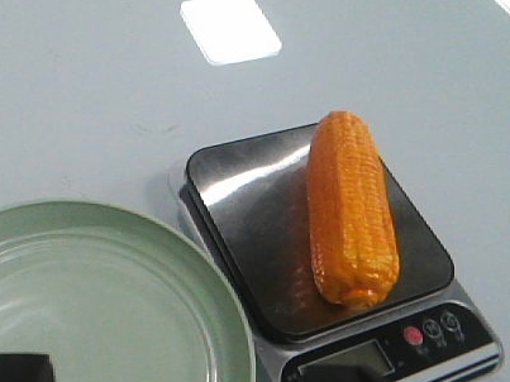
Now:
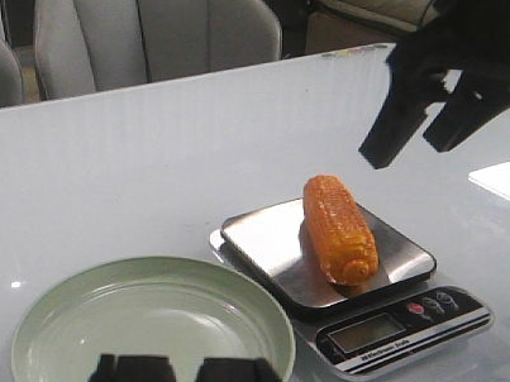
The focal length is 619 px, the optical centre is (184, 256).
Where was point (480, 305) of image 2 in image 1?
[490, 339]
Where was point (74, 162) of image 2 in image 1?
out of view
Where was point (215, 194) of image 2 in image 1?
[189, 76]
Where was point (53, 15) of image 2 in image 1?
out of view
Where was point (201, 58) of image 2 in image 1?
out of view
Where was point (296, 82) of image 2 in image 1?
out of view
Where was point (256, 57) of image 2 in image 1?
out of view
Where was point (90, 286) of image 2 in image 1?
out of view
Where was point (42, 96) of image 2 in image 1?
out of view
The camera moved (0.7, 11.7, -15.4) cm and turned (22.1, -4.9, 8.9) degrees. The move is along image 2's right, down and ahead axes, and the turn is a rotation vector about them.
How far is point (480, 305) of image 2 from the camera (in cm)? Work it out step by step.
In image 1: (490, 339)
Lens distortion: small
Corrected for the turn = (490, 339) rotated by (-22.1, 4.9, -8.9) degrees = (636, 555)
Shift in y = 555 - 305 = 250 px
Pixels from centre = 555 - 256 = 299 px
Depth = (focal length * move down - pixels from centre * move ahead) / shift = (619 * 11.7 - 299 * (-15.4)) / 250 = (7242.3 - (-4604.6)) / 250 = 11846.9 / 250 = 47.4 cm
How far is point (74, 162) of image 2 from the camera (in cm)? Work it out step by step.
In image 1: out of view, so can't triangulate
Depth ~ 73.0 cm
